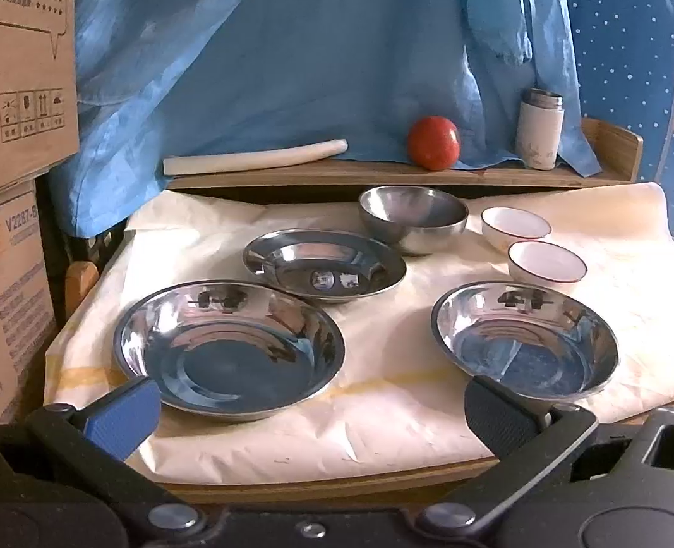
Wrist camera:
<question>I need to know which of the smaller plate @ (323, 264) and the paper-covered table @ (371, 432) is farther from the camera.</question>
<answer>the smaller plate</answer>
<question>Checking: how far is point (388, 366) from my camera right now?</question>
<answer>385 mm</answer>
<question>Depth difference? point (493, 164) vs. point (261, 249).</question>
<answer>127 mm</answer>
